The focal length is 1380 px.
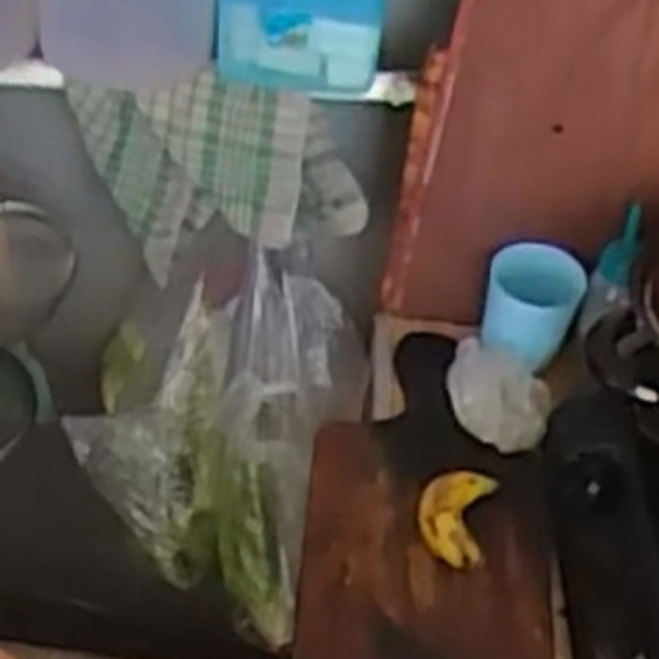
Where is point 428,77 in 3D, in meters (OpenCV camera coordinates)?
(0.073, -0.187, 1.050)

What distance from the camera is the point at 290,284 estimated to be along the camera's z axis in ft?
3.797

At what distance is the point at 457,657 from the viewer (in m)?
0.934

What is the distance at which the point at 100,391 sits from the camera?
1.402 m

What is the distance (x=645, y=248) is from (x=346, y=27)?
0.980 feet

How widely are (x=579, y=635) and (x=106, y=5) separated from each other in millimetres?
578

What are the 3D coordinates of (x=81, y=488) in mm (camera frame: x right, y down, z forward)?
(-257, 165, 1418)

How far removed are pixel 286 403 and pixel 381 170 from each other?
21.5 centimetres

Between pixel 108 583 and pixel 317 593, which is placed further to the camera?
pixel 108 583

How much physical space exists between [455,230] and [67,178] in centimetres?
35.3

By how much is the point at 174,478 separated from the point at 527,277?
0.357m

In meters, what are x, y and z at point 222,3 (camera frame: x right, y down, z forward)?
(-0.080, -0.241, 1.039)

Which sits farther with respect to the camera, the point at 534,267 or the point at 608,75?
the point at 534,267

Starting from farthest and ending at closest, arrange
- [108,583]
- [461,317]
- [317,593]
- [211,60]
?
[108,583], [461,317], [211,60], [317,593]

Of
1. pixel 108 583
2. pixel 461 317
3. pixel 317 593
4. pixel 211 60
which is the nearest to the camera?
pixel 317 593

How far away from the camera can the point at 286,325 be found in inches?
45.53

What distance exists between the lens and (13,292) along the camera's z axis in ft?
3.914

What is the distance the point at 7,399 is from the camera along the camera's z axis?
135.6 centimetres

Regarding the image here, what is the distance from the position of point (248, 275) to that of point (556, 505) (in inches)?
12.59

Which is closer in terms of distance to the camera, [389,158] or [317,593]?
[317,593]

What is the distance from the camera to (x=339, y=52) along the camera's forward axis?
1.046 m

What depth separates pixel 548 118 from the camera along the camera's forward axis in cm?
103.5

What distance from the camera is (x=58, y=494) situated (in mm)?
1417
